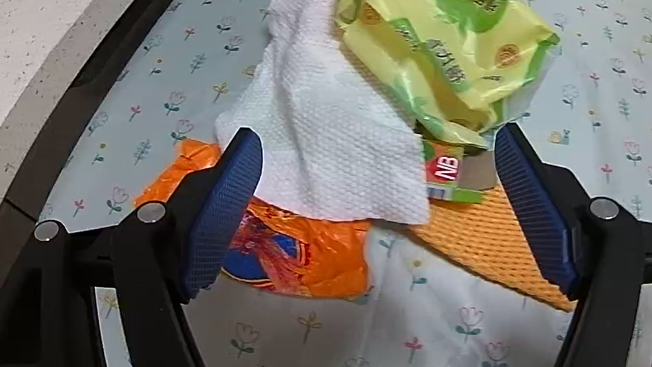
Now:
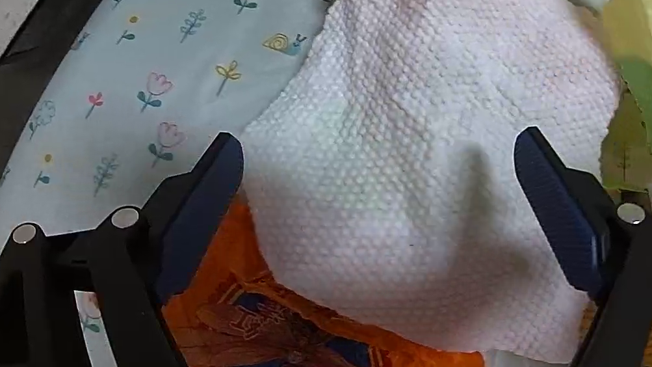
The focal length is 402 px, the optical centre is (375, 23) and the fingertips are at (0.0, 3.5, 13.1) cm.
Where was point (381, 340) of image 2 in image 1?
[304, 233]
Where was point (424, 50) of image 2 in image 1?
[297, 57]
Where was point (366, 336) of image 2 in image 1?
[294, 229]
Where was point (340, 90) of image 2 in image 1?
[270, 90]
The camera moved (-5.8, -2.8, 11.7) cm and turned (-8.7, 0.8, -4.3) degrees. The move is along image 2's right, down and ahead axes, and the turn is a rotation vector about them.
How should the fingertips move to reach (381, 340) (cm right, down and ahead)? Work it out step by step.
Match in image 1: (304, 233)
Lens distortion: too large to triangulate
Estimated depth ≈ 11.4 cm
Right of the camera ≈ 0.2 cm
Down from the camera ≈ 11.7 cm
From the fingertips = (right, down, depth) - fingertips = (0.2, 11.7, 11.4) - (0.0, 3.5, 13.1) = (0.2, 8.2, -1.7) cm
Would the fingertips close on that exact spot? no
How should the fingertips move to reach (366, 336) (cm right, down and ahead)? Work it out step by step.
Match in image 1: (294, 229)
Lens distortion: too large to triangulate
Estimated depth ≈ 11.4 cm
Right of the camera ≈ -0.3 cm
Down from the camera ≈ 11.5 cm
From the fingertips = (right, down, depth) - fingertips = (-0.3, 11.5, 11.4) - (0.0, 3.5, 13.1) = (-0.3, 8.0, -1.7) cm
Would the fingertips close on that exact spot? no
